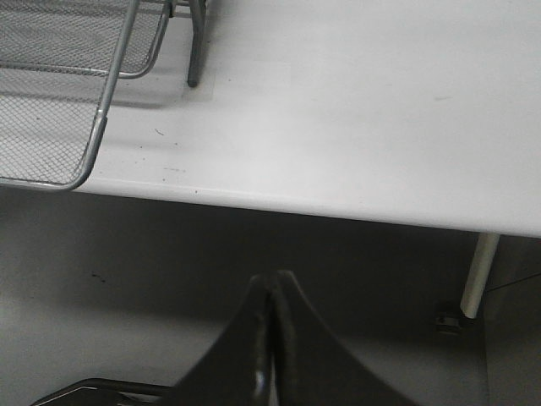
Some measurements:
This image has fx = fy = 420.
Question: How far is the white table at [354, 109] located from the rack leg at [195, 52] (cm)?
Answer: 16.9 cm.

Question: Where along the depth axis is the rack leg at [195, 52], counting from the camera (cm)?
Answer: 42.1 cm.

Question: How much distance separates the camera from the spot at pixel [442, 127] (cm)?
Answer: 39.6 cm.

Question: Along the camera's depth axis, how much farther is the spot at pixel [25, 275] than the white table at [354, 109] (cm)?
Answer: 70.3 cm.

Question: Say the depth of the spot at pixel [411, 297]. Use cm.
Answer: 105.6 cm.

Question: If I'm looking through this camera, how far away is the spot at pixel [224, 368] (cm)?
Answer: 6.9 cm.

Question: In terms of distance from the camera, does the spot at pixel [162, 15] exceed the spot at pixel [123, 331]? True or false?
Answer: False.

